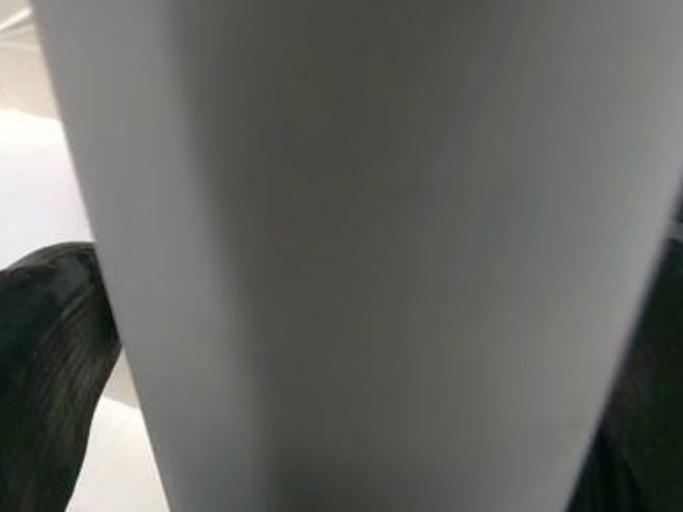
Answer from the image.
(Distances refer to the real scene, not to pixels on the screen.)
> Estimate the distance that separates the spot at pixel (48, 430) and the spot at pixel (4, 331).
1.0 cm
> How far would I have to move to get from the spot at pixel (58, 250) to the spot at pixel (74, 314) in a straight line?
1.2 cm
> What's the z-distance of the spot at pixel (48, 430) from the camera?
6.7 cm
